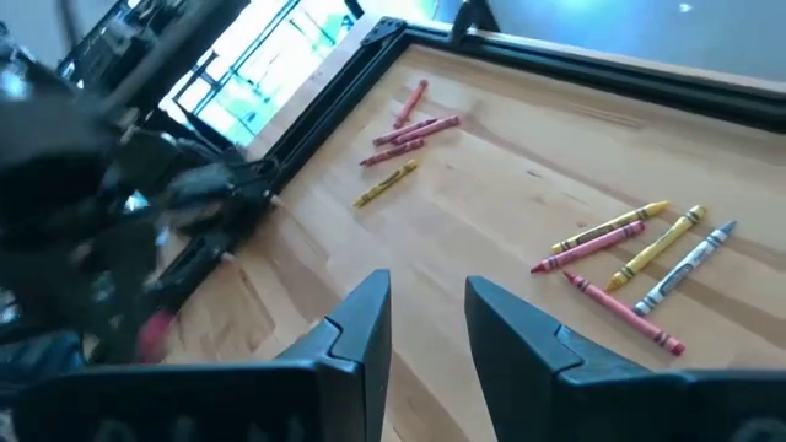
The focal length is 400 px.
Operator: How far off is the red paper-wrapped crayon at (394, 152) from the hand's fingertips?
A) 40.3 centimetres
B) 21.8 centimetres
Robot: A)
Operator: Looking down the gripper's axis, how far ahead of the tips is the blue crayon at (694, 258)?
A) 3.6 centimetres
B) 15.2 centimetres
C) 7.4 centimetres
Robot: B)
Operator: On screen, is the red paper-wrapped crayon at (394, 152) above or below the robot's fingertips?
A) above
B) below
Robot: A)
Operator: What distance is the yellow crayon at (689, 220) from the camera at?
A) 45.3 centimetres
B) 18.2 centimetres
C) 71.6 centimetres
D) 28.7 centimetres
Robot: D)
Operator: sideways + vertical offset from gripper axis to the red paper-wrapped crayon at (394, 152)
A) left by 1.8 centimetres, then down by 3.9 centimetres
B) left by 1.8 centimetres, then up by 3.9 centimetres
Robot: A)
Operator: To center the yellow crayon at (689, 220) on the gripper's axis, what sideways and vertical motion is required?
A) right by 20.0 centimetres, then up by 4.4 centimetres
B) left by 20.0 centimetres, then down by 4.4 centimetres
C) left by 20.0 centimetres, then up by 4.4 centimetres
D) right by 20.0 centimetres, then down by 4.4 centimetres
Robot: D)
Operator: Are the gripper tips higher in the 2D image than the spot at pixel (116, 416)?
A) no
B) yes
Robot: B)
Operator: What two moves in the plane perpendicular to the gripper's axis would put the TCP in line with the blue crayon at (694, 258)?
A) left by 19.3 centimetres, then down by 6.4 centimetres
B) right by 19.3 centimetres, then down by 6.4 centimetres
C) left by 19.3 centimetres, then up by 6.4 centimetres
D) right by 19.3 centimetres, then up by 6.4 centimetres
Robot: B)
